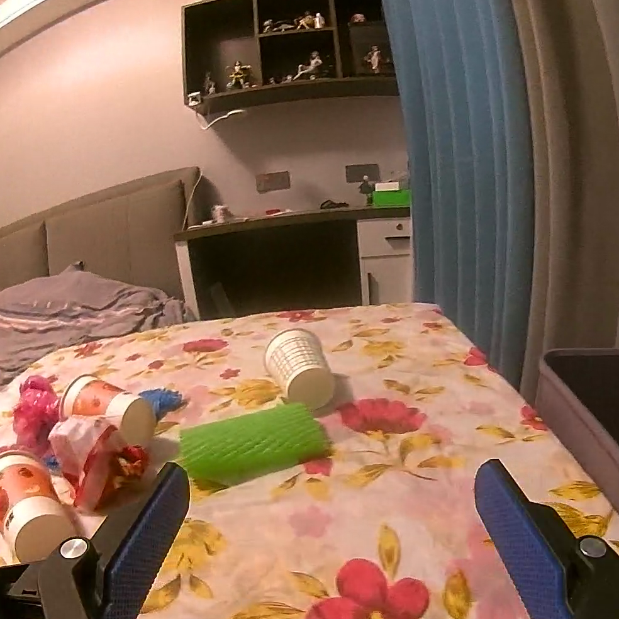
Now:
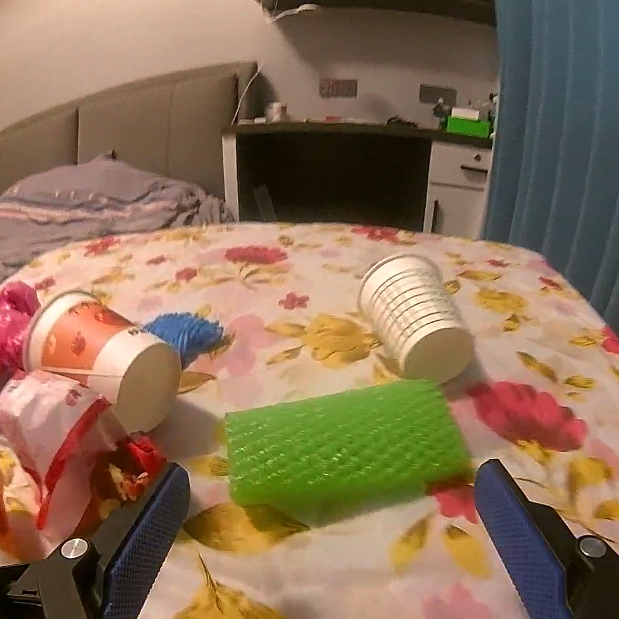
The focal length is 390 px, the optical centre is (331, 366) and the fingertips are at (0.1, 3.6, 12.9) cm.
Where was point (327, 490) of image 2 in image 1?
[235, 462]
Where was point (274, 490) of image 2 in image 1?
[205, 463]
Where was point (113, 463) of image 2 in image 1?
[120, 456]
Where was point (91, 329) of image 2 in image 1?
[101, 394]
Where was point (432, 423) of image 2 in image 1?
[299, 423]
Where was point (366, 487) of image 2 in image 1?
[258, 459]
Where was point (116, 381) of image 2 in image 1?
[119, 418]
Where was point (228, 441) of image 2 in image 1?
[181, 443]
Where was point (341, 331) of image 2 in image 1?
[259, 387]
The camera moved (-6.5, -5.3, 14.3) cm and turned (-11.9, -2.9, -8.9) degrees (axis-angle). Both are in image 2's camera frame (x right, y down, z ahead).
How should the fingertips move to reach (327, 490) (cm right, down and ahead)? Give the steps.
Match in image 1: (235, 462)
Lens distortion: small
Without the rotation = (235, 462) rotated by (11.9, 2.9, 8.9) degrees = (251, 365)
Shift in y = 365 − 490 = -125 px
Pixels from centre = 365 − 366 = -1 px
Depth = (focal length × move down − pixels from centre × move ahead) / shift = (390 × (-5.3) − (-1) × 14.3) / (-125) = (-2067 − (-14.3)) / (-125) = -2052.7 / (-125) = 16.4 cm
Right of the camera ≈ -0.2 cm
Down from the camera ≈ 5.5 cm
From the fingertips = (right, down, depth) − fingertips = (-0.2, 5.5, 16.4) − (0.1, 3.6, 12.9) = (-0.3, 1.9, 3.5) cm
If I closed now, would that point be between the fingertips? no
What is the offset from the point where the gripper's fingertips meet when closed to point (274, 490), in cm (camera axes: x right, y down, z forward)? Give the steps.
Match in image 1: (205, 463)
Lens distortion: small
Without the rotation = (205, 463) rotated by (11.9, 2.9, 8.9) degrees = (222, 361)
Shift in y = 361 − 490 = -129 px
Pixels from centre = 361 − 366 = -5 px
Depth = (focal length × move down − pixels from centre × move ahead) / shift = (390 × (-5.3) − (-5) × 14.3) / (-129) = (-2067 − (-71.5)) / (-129) = -1995.5 / (-129) = 15.5 cm
Right of the camera ≈ -2.4 cm
Down from the camera ≈ 5.1 cm
From the fingertips = (right, down, depth) − fingertips = (-2.4, 5.1, 15.5) − (0.1, 3.6, 12.9) = (-2.5, 1.5, 2.6) cm
If I closed now, would that point be between the fingertips? no
